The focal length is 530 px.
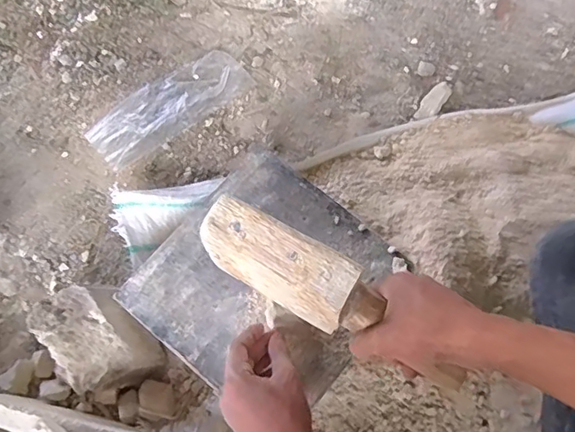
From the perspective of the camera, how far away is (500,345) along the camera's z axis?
376 mm

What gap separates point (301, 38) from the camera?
2.629ft

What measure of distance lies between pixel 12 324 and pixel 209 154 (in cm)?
33.6

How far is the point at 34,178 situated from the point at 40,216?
5.9 centimetres

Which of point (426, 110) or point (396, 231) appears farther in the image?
point (426, 110)

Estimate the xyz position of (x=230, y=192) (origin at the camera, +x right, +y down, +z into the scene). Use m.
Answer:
(-0.066, -0.027, 0.615)

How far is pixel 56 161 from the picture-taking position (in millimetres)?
743

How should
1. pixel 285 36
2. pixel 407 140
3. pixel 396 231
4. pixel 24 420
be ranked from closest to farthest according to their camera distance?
pixel 24 420 < pixel 396 231 < pixel 407 140 < pixel 285 36

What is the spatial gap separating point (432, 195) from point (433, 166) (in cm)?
5.1

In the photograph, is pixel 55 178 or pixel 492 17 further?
pixel 492 17

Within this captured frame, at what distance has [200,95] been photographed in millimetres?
765

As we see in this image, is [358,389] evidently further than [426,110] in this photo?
No

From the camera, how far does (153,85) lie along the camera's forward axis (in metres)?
0.755

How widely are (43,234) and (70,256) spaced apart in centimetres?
5.5

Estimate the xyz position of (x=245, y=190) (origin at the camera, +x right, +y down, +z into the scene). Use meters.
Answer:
(-0.049, -0.029, 0.616)

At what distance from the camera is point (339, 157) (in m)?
0.711

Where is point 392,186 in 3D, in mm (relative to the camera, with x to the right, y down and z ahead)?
(132, -37, 666)

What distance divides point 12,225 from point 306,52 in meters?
0.485

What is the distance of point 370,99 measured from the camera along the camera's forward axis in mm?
768

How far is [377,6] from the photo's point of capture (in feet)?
2.692

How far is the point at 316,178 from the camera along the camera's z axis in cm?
69.5

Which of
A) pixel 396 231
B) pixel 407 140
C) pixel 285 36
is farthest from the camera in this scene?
pixel 285 36

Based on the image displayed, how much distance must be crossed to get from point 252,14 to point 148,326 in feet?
1.665
